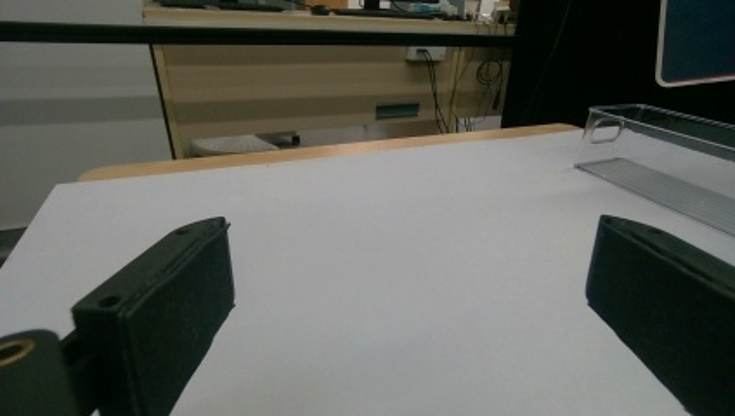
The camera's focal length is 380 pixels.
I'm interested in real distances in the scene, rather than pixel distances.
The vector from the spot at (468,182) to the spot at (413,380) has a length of 10.4 in.
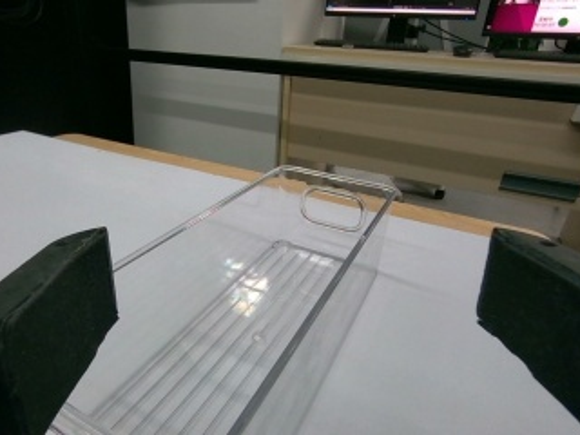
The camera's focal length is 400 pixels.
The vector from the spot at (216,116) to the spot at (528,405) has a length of 61.3 in.
